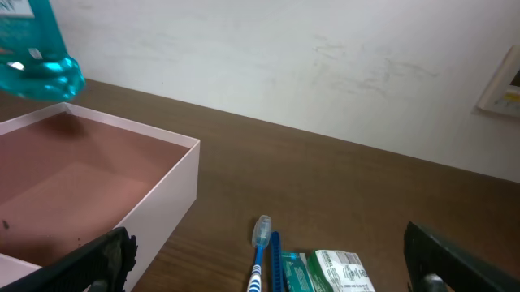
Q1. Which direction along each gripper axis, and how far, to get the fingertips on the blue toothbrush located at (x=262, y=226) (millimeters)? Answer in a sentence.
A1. In the end effector's own frame, reaching the blue toothbrush located at (x=262, y=226) takes a move of 5 mm to the right, 147 mm down and 172 mm forward.

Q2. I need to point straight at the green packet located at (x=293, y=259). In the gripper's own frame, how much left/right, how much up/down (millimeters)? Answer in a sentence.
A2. The alignment correction needed for the green packet located at (x=293, y=259) in the gripper frame is 39 mm to the right and 167 mm down.

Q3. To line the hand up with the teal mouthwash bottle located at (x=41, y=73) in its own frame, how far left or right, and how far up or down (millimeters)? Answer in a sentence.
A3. Shift 179 mm to the left and 36 mm up.

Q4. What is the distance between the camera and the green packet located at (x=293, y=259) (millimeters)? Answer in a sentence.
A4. I'd estimate 293 mm.

